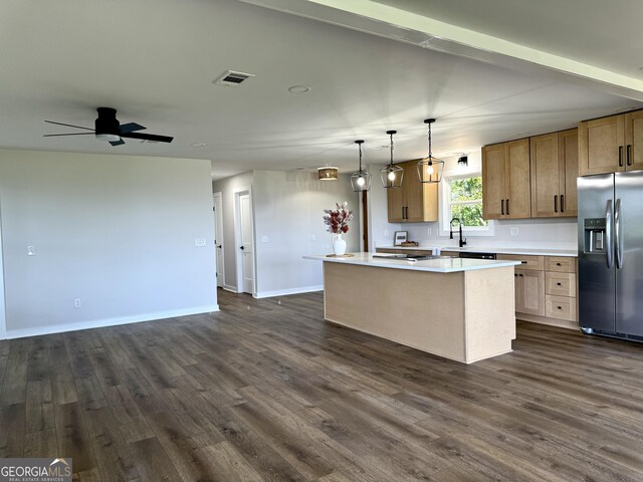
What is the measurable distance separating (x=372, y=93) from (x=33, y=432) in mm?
3538

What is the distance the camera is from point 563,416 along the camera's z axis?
2846mm

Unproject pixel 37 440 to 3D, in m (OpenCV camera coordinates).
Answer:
(-1.83, 1.29, 2.75)

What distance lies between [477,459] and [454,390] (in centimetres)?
101

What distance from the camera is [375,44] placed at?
2.65m

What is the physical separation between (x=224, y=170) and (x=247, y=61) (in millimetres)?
5461

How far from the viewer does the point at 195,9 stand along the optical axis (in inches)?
85.1

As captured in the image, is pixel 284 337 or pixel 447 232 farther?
pixel 447 232

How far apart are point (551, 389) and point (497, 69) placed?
2463mm

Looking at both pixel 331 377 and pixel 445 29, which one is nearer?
pixel 445 29

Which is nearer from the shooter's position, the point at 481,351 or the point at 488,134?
the point at 481,351

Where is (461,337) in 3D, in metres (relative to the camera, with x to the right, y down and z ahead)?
(1.32, 0.91, 4.00)

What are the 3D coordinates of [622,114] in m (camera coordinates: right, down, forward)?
(3.14, -1.32, 4.45)

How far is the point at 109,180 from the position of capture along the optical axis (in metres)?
6.14

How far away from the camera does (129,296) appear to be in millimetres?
6297

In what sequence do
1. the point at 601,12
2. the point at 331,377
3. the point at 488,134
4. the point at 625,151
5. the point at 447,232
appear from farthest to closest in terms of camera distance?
the point at 447,232, the point at 488,134, the point at 625,151, the point at 331,377, the point at 601,12

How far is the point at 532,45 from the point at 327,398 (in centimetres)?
288

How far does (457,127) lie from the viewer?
4906 mm

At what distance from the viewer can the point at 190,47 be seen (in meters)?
2.62

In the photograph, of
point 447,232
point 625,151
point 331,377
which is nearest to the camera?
point 331,377

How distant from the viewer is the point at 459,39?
8.03ft

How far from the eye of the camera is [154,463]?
96.2 inches

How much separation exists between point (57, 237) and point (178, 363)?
9.62 feet
